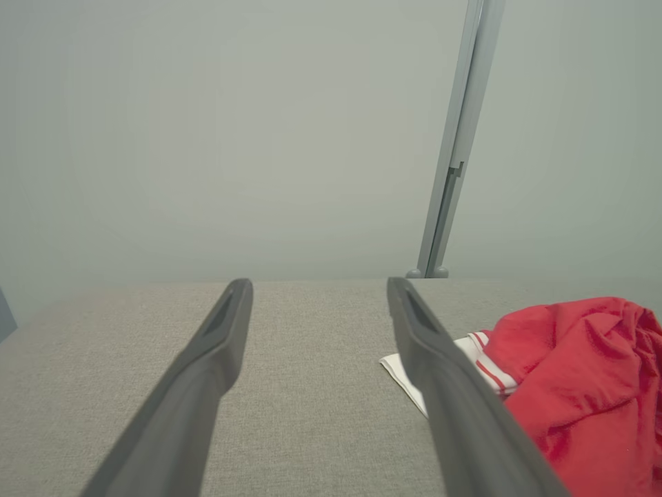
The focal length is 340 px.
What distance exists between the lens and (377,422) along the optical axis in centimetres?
27.4

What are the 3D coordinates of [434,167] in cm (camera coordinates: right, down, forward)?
(22.5, -17.6, 74.8)

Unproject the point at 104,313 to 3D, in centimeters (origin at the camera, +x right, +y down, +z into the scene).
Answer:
(-28.0, 8.0, 40.4)

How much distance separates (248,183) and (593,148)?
78.6 cm

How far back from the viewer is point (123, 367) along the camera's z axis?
314 mm

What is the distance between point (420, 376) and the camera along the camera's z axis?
79 millimetres

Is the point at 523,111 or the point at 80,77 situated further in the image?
the point at 523,111

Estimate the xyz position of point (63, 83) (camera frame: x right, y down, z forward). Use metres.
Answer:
(-0.454, -0.282, 0.560)

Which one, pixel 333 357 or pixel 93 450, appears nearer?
pixel 93 450

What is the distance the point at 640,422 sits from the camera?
0.761 ft

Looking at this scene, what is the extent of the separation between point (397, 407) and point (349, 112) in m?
0.559

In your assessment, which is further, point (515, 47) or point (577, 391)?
point (515, 47)

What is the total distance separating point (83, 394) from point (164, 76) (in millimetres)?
531

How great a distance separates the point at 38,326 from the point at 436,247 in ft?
2.532

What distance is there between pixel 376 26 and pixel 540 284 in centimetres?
53.2

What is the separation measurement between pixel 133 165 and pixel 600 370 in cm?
73.8

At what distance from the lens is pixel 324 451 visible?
0.247 meters

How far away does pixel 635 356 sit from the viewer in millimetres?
255

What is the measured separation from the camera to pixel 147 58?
1.876ft

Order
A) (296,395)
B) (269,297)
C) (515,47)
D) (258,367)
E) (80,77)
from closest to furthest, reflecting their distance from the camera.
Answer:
1. (296,395)
2. (258,367)
3. (269,297)
4. (80,77)
5. (515,47)

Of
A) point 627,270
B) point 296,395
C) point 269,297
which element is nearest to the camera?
point 296,395

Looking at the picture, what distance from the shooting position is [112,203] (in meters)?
0.652

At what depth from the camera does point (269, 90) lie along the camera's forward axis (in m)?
0.630
